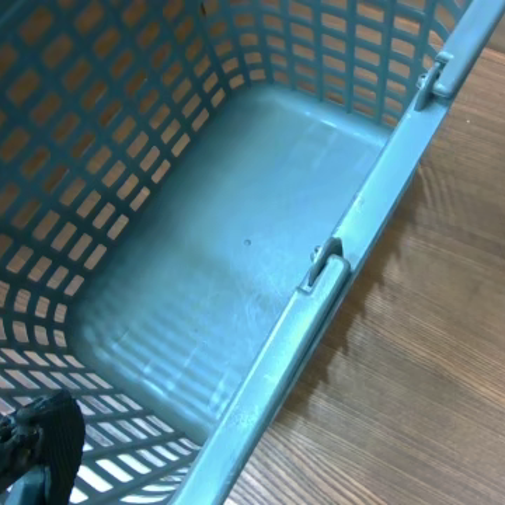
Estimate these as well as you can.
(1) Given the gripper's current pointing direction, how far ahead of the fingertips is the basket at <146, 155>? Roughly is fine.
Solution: 38 cm
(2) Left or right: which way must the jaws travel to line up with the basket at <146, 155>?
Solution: left
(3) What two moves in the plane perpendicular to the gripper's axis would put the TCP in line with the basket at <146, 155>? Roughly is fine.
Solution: left by 17 cm, down by 4 cm
